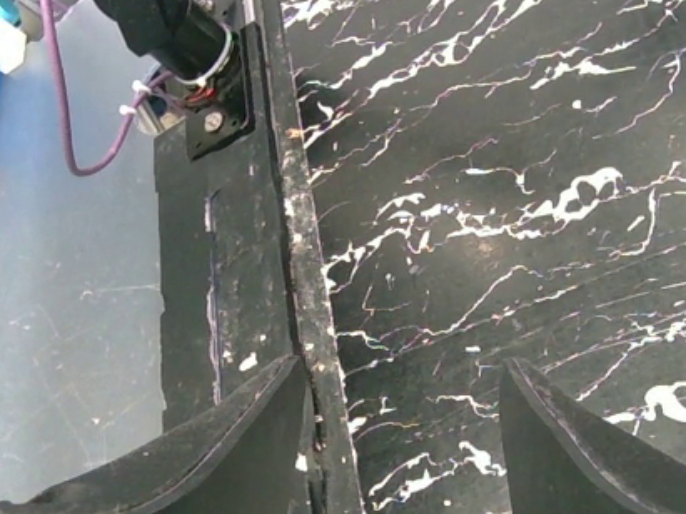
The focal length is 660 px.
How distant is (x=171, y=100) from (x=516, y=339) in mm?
423

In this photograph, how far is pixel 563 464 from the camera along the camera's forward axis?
86 millimetres

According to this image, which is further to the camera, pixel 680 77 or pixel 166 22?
pixel 166 22

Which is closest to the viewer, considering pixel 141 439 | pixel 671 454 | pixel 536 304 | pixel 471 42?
pixel 671 454

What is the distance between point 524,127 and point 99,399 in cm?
39.0

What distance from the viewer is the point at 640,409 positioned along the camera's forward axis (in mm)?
308

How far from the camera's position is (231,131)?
568 mm

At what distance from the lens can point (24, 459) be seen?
56.5 centimetres

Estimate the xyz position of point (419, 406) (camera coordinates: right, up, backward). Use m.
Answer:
(0.045, -0.087, -0.378)

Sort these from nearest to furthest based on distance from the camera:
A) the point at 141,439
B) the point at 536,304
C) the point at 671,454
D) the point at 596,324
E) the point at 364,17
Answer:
the point at 671,454
the point at 596,324
the point at 536,304
the point at 141,439
the point at 364,17

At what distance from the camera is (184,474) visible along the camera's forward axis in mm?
83

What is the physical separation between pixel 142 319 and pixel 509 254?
312 millimetres

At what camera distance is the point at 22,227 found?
713 millimetres

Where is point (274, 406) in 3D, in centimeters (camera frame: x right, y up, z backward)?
(-1.2, -2.7, -11.9)

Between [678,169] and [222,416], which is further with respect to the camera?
[678,169]

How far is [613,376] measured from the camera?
0.321 m

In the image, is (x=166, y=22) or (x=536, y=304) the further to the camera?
(x=166, y=22)

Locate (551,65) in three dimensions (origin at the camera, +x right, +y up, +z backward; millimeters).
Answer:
(135, 123, -415)

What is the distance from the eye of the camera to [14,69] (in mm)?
874

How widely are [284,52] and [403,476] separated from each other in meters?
0.376

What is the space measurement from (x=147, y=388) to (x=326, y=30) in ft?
1.053

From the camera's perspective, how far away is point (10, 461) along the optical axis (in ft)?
1.884

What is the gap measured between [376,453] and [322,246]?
15.4cm
